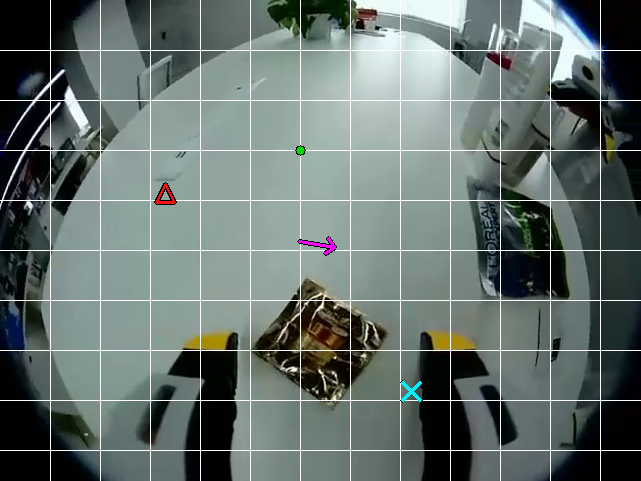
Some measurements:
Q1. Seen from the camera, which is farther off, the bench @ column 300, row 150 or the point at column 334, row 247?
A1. The bench @ column 300, row 150

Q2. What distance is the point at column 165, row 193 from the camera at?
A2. ~192 millimetres

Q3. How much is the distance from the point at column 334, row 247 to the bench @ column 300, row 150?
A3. ~111 millimetres

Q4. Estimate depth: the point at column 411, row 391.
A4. ~101 millimetres

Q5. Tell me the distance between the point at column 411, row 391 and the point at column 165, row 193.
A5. ~299 millimetres

